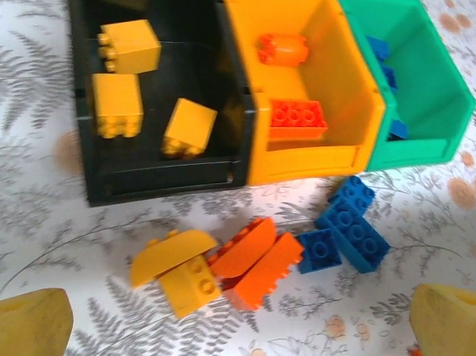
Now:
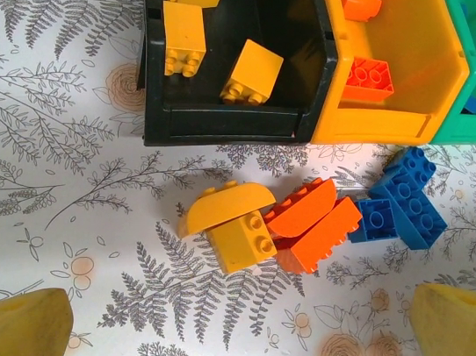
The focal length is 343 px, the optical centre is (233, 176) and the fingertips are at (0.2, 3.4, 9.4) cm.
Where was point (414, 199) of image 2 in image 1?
[356, 225]
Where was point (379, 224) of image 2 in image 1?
[323, 254]
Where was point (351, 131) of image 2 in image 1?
[285, 170]
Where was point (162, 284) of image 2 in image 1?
[115, 336]
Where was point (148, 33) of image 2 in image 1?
[77, 110]
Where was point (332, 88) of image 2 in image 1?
[255, 135]
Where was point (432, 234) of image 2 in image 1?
[377, 256]
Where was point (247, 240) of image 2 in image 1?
[191, 285]
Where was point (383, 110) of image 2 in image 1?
[312, 148]
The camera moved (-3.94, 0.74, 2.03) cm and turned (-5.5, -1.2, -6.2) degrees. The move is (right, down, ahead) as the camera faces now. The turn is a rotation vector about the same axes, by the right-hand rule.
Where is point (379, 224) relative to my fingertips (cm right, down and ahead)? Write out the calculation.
In image 1: (323, 254)
Lens distortion: small
With the camera's turn undone = (323, 254) rotated by (5.5, 1.2, 6.2) degrees = (322, 230)
Disparity in x = 322 - 379 = -57 px
Pixels from centre = 322 - 233 = 89 px
Depth = (focal length * move right - pixels from centre * move ahead) / disparity = (343 * (-3.94) - 89 * 2.03) / (-57) = (-1351.42 - 180.67) / (-57) = -1532.09 / (-57) = 26.9 cm
Right of the camera = (x - centre x) * depth / focal length = (379 - 233) * 26.9 / 343 = 11.5 cm
Down from the camera = (y - centre y) * depth / focal length = (224 - 176) * 26.9 / 343 = 3.8 cm
Offset = (right, down, depth) - fingertips = (11.5, 3.8, 26.9) - (0.2, 3.4, 9.4) = (11.3, 0.4, 17.5) cm
If I closed now, would that point be between the fingertips? no
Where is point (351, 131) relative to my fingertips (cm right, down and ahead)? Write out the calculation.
In image 1: (285, 170)
Lens distortion: small
With the camera's turn undone = (285, 170) rotated by (5.5, 1.2, 6.2) degrees = (295, 143)
Disparity in x = 295 - 351 = -56 px
Pixels from centre = 295 - 233 = 62 px
Depth = (focal length * move right - pixels from centre * move ahead) / disparity = (343 * (-3.94) - 62 * 2.03) / (-56) = (-1351.42 - 125.86) / (-56) = -1477.28 / (-56) = 26.4 cm
Right of the camera = (x - centre x) * depth / focal length = (351 - 233) * 26.4 / 343 = 9.1 cm
Down from the camera = (y - centre y) * depth / focal length = (131 - 176) * 26.4 / 343 = -3.5 cm
Offset = (right, down, depth) - fingertips = (9.1, -3.5, 26.4) - (0.2, 3.4, 9.4) = (8.9, -6.9, 17.0) cm
If I closed now, would that point be between the fingertips? no
